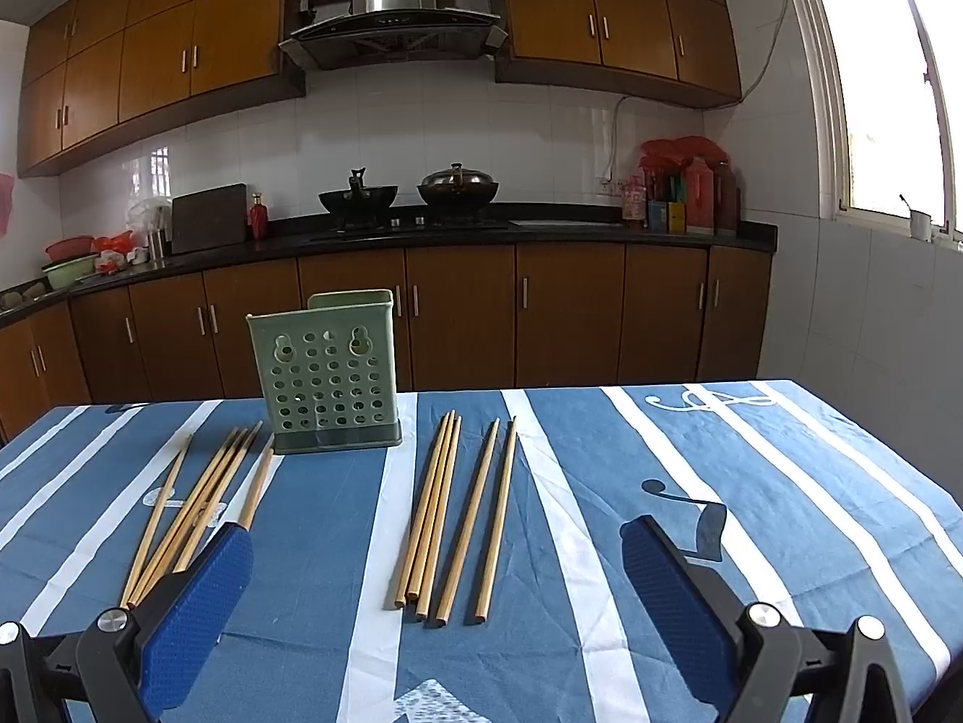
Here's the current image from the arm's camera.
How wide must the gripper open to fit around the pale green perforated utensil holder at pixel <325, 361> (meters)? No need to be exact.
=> 0.13 m.
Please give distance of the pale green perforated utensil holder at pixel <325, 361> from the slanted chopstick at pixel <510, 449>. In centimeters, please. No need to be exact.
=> 19 cm.
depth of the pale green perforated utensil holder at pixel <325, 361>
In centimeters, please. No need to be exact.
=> 39 cm.
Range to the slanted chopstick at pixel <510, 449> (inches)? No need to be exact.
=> 16 in.
